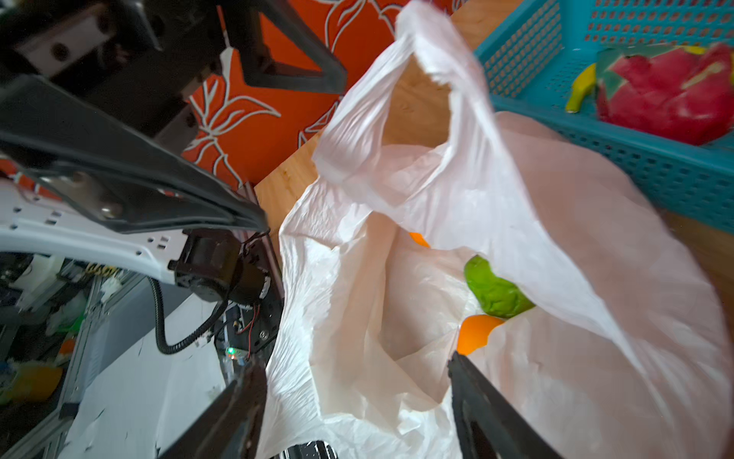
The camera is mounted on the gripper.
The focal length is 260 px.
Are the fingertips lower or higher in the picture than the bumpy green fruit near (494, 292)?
Lower.
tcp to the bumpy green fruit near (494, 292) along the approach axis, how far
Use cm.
12.7 cm.
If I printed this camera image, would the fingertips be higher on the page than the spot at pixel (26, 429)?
Yes.
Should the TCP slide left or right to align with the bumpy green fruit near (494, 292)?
Right.
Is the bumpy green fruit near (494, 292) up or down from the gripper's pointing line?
Down.
